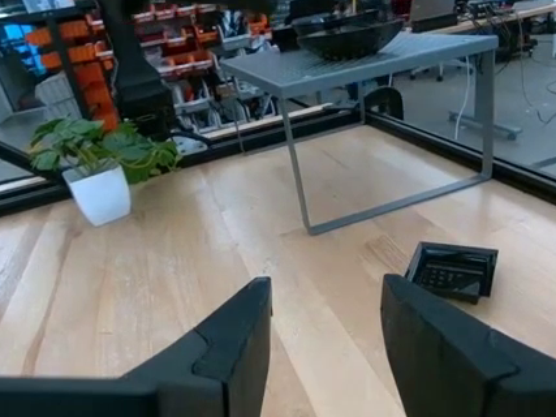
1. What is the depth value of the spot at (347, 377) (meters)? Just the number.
0.271
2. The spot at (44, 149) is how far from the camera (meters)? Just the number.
0.506
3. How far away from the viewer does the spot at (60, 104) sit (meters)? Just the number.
2.543
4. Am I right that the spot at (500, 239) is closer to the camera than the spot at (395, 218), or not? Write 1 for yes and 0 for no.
1
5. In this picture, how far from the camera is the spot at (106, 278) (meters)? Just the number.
0.436
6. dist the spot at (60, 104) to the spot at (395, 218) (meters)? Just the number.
2.616
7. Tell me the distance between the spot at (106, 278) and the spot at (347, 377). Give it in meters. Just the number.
0.280
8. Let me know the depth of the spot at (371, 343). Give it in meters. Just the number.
0.294
